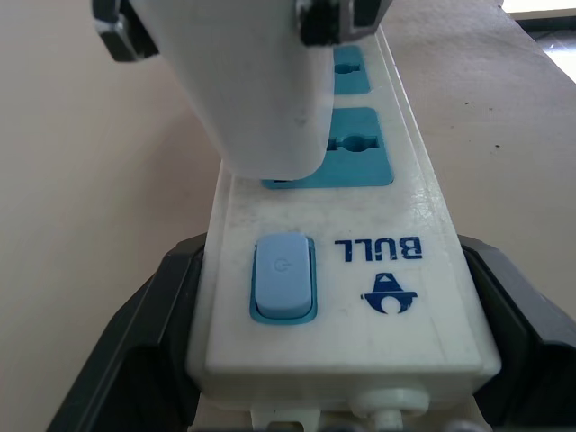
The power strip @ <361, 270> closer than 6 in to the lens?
yes
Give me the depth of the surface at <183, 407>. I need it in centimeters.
About 6.8 cm.
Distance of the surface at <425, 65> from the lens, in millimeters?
The surface at <425, 65> sits about 181 mm away.
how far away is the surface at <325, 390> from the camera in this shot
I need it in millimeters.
Depth: 68 mm.
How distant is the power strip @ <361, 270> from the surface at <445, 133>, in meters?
0.100 m or so.
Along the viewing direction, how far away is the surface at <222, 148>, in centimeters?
It's 7.0 cm away.
